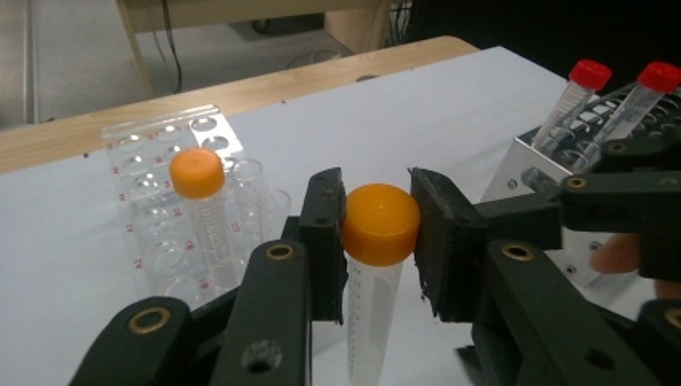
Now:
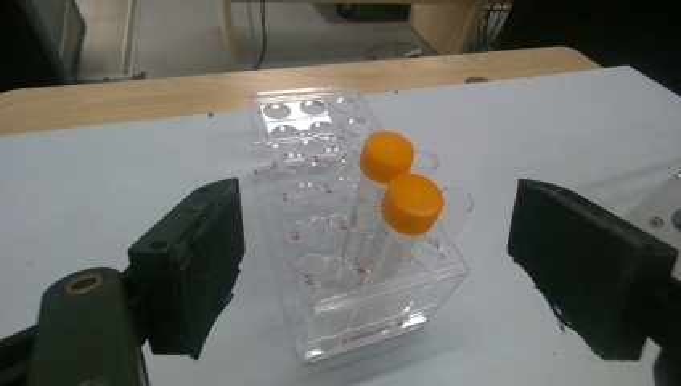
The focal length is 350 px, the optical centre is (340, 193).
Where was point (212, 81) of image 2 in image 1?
[93, 119]
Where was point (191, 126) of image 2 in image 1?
[64, 170]
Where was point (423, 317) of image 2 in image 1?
hidden
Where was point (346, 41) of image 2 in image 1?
[266, 56]
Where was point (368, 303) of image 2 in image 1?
hidden
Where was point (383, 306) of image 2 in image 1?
hidden
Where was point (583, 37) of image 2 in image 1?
[477, 24]
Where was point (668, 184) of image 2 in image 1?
[512, 148]
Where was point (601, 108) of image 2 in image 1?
[478, 88]
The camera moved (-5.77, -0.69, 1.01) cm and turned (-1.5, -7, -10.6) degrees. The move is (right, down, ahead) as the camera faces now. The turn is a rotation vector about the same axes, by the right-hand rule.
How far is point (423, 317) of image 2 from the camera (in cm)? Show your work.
Match in image 1: hidden, so can't triangulate
Estimated depth ≈ 20.1 cm
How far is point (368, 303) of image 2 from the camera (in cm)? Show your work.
Match in image 1: hidden, so can't triangulate
Estimated depth ≈ 15.3 cm
